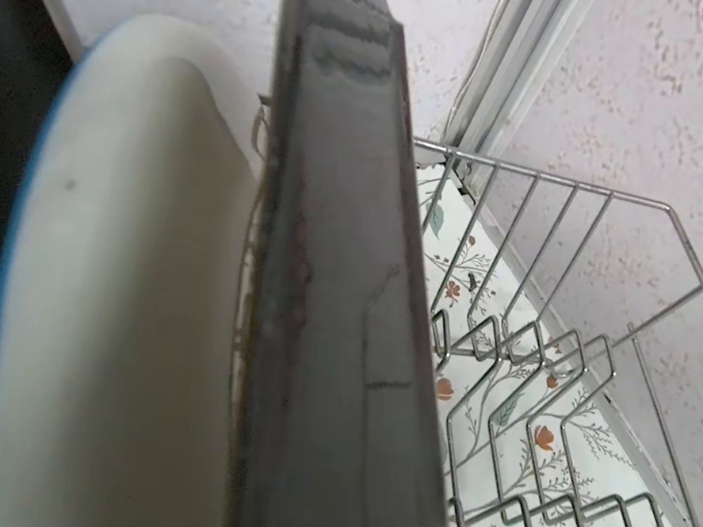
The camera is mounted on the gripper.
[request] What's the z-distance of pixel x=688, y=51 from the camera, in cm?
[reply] About 31 cm.
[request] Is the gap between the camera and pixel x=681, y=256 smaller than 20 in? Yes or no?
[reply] Yes.
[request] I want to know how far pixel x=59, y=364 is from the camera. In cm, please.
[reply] About 9 cm.
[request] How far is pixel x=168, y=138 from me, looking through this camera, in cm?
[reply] About 12 cm.
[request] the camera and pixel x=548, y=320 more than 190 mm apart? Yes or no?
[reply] Yes.
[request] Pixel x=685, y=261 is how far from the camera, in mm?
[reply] About 336 mm.
